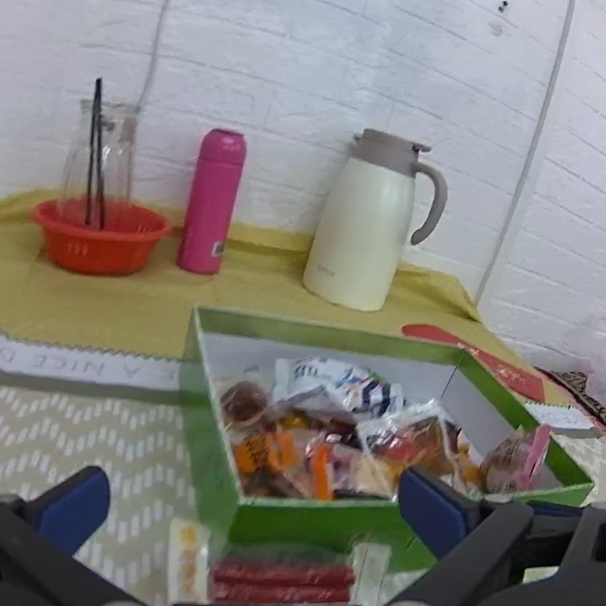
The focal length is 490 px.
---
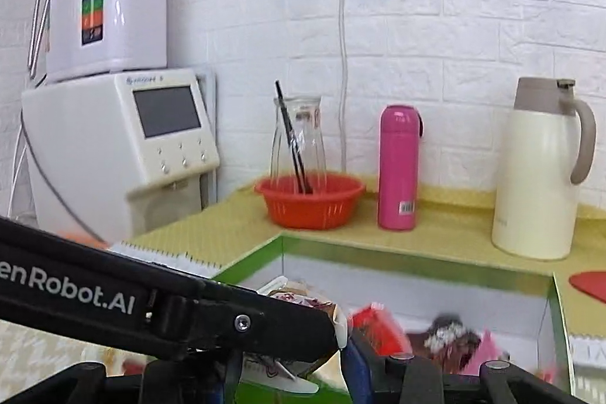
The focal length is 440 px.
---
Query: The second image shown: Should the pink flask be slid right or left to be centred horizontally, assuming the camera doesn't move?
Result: left
